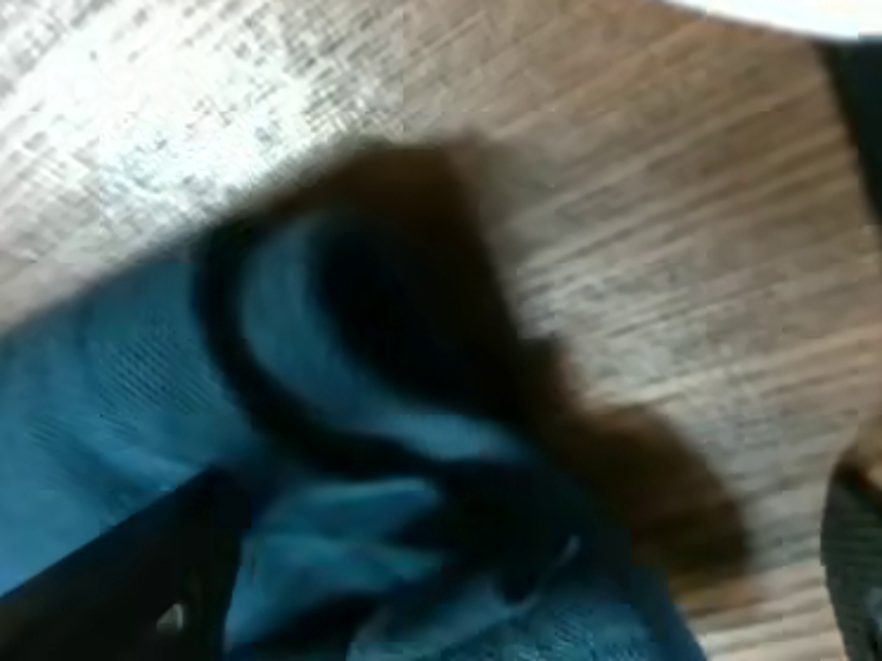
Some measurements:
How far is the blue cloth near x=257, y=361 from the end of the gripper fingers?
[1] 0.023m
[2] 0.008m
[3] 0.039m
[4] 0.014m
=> [3] 0.039m
